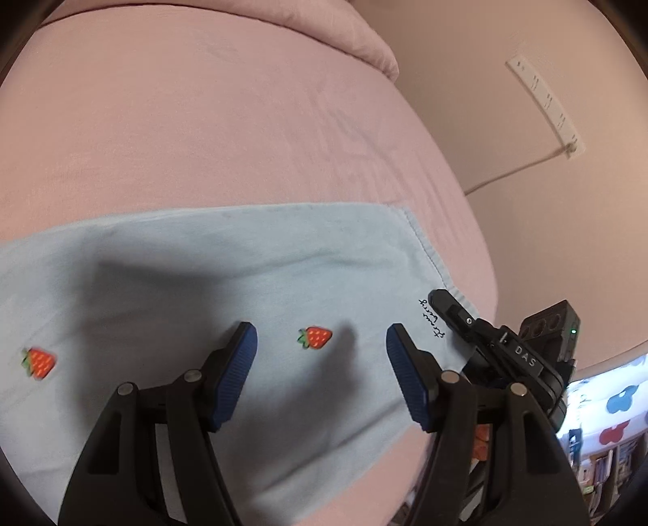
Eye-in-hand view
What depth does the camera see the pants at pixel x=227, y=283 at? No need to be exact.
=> Approx. 11 cm
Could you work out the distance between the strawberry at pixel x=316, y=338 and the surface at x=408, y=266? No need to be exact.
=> Approx. 11 cm
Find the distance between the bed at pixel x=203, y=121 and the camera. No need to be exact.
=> Approx. 14 cm
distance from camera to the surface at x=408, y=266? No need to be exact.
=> Approx. 19 cm
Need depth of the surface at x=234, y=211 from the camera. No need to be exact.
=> Approx. 12 cm
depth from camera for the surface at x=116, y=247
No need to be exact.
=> Approx. 8 cm
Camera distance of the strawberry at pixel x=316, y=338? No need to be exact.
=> Approx. 13 cm
